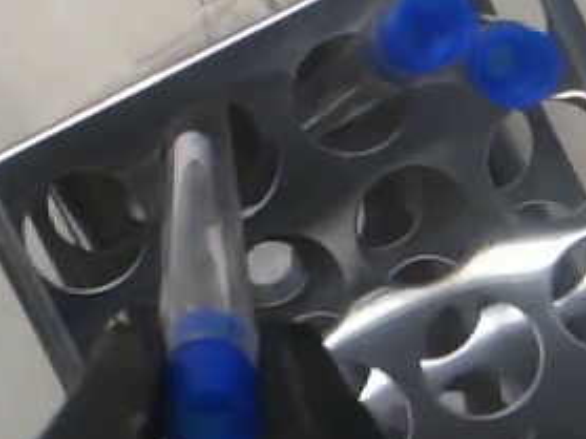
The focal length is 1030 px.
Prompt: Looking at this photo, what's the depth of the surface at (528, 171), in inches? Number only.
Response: 7.3

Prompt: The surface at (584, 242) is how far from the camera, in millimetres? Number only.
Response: 186

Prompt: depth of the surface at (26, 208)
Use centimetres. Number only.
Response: 17.2

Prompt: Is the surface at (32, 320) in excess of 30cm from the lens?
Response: No.

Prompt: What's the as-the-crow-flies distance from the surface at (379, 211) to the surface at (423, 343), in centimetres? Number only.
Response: 2.4

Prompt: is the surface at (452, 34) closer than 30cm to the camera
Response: Yes.

